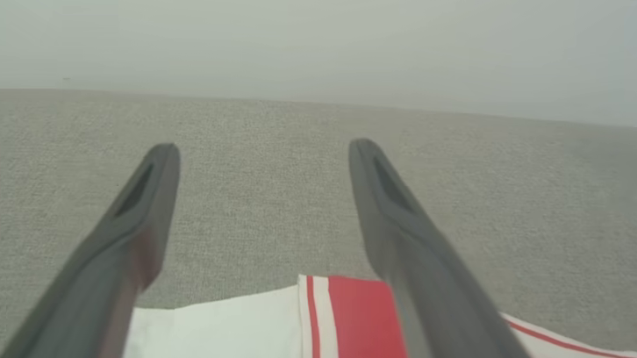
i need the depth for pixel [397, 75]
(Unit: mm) 627 mm.
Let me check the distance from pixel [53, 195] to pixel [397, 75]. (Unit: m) Around 0.479 m.
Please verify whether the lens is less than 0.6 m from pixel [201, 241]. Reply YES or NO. YES
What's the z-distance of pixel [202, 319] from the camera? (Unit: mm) 236 mm, roughly.
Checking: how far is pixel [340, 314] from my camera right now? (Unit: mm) It's roughly 250 mm from the lens.
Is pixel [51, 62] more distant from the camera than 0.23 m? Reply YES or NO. YES
